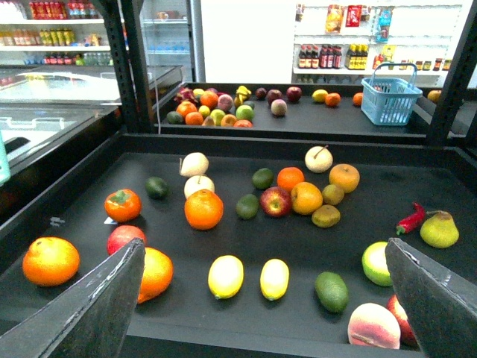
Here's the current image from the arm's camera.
Ignore everything else; how wide is the avocado at (332, 291)? Report lengths in cm. Answer in JSON.

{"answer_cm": 5.7}

hey which is further back, the avocado at (332, 291) or the red chilli at (410, 218)
Answer in JSON.

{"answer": "red chilli"}

